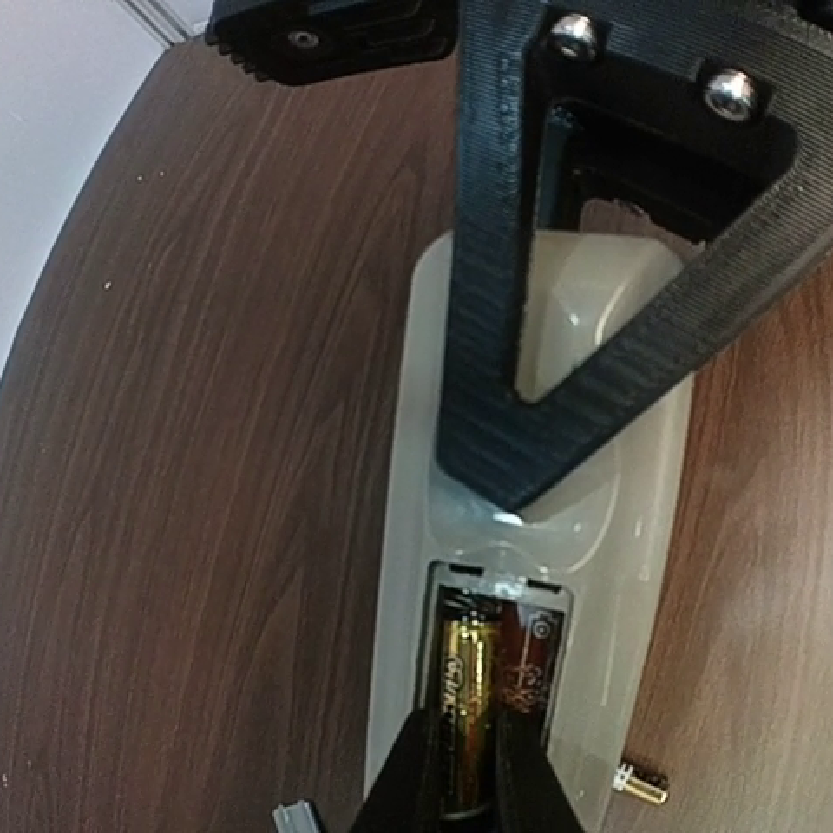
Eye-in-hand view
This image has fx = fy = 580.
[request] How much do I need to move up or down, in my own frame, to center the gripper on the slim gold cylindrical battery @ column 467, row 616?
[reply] 2.2cm up
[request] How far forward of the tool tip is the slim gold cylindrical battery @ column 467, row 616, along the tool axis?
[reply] around 0.7cm
